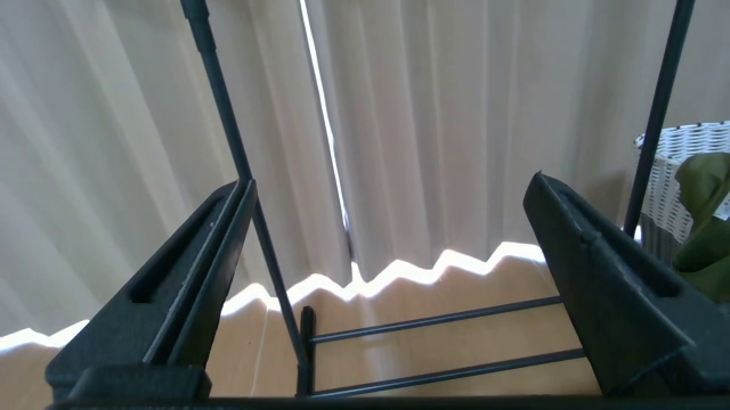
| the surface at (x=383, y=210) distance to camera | 102.6 cm |
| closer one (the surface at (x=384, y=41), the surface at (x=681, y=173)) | The surface at (x=681, y=173) |
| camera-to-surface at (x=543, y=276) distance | 105.3 cm |
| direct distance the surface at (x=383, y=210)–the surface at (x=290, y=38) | 48.8 cm |
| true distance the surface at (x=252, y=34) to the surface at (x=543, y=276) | 98.1 cm |
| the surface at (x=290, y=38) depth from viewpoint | 78.1 cm |
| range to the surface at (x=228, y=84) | 82.1 cm |
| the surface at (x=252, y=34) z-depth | 80.6 cm |
